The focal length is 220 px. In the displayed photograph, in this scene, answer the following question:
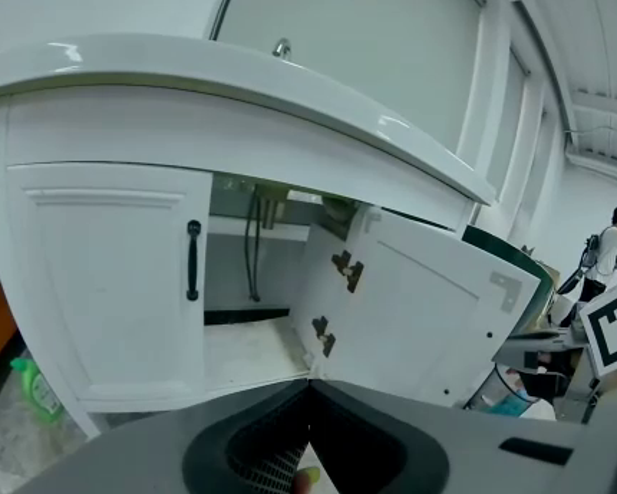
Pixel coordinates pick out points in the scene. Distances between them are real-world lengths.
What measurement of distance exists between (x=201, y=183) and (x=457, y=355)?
396 millimetres

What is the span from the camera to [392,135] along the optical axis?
11.91 inches

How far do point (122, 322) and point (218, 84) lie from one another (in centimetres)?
35.7

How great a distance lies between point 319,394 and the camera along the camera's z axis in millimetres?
87

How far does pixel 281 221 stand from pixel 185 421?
2.479 feet

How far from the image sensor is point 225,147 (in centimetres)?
25.4

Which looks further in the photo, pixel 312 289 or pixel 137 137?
pixel 312 289

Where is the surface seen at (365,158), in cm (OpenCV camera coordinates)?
(9.2, -14.6, 34.2)

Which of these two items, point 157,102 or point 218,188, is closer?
point 157,102

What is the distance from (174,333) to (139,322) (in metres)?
0.06

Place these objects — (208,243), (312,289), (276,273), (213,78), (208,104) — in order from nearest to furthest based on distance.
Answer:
(213,78), (208,104), (312,289), (208,243), (276,273)

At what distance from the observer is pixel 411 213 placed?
1.420 ft

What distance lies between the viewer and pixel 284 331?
0.65 meters

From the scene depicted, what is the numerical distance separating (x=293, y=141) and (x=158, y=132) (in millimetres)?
171

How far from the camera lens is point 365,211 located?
0.41m

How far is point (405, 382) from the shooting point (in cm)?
28.2

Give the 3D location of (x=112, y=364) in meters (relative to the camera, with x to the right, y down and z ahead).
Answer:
(-0.353, 0.200, 0.272)

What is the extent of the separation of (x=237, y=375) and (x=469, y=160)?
5.851 feet

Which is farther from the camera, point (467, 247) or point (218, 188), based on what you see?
point (218, 188)

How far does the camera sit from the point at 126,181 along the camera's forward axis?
0.22m

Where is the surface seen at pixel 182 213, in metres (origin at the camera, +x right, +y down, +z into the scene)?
(-0.164, -0.047, 0.262)

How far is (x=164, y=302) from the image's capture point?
28.7 centimetres

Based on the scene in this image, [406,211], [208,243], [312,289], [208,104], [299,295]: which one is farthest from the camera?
[208,243]
